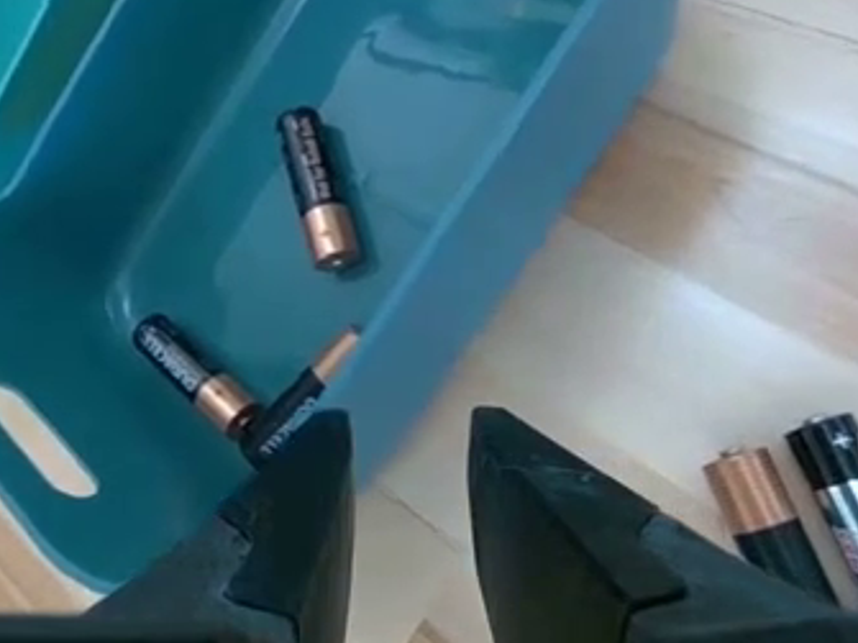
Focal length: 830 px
can u tell if the dark Duracell battery at (208, 388) is left or right of gripper Left
Along the gripper's pointing direction, how far is the fingertip plane from the dark Duracell battery at (208, 388)? 123 millimeters
